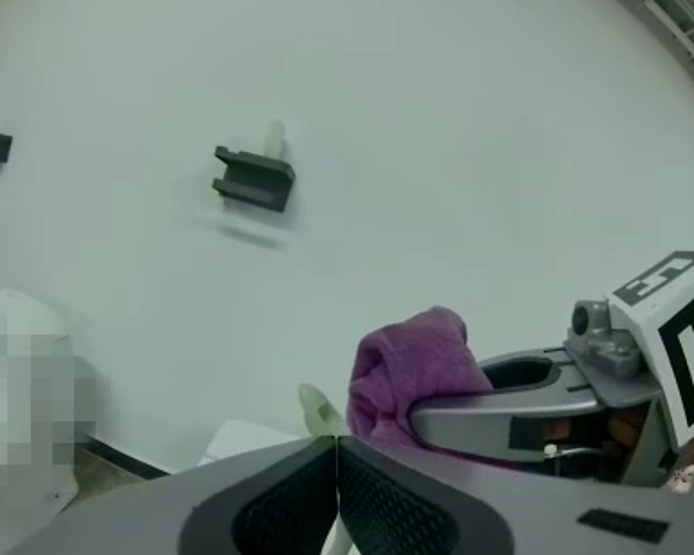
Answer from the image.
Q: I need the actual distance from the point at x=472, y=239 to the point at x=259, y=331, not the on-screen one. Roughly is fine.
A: approximately 0.55 m
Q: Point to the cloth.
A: x=409, y=367
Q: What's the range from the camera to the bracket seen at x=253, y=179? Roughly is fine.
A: approximately 0.55 m
